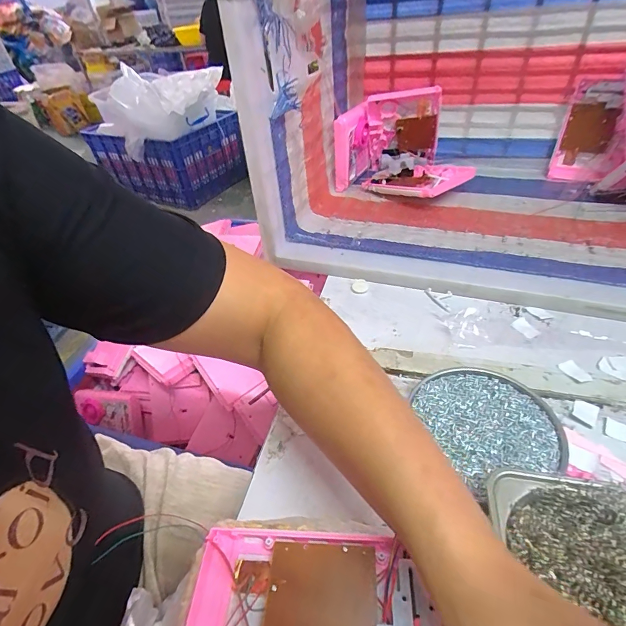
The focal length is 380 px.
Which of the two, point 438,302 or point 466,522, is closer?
point 466,522

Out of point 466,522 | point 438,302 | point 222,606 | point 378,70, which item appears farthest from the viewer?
point 378,70

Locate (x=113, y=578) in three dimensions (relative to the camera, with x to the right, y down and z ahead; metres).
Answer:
(-0.184, 0.245, 0.350)

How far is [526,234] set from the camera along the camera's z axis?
58.4 cm

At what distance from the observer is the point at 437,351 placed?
443 millimetres

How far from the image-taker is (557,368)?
0.409m

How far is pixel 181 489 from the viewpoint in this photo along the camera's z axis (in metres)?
0.405

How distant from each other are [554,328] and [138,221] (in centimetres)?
46.1

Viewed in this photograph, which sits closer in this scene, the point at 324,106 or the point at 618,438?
the point at 618,438

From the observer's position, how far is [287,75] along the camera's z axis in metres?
0.500

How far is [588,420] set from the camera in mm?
367

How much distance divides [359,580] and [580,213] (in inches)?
25.25

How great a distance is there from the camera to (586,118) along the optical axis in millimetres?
659

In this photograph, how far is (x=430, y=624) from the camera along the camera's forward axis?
0.224m

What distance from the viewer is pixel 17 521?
19.1 cm

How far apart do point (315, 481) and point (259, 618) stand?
0.118 m

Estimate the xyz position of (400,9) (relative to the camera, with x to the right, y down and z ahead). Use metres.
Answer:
(0.160, -0.554, 0.687)

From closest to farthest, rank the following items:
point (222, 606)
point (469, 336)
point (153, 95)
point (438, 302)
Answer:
point (222, 606)
point (469, 336)
point (438, 302)
point (153, 95)

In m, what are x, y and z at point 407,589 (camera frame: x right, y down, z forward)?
(0.059, 0.173, 0.236)

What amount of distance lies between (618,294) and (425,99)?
462 mm

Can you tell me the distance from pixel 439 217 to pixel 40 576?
0.649 meters

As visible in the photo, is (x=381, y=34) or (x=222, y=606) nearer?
(x=222, y=606)

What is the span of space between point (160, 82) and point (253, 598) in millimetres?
2856
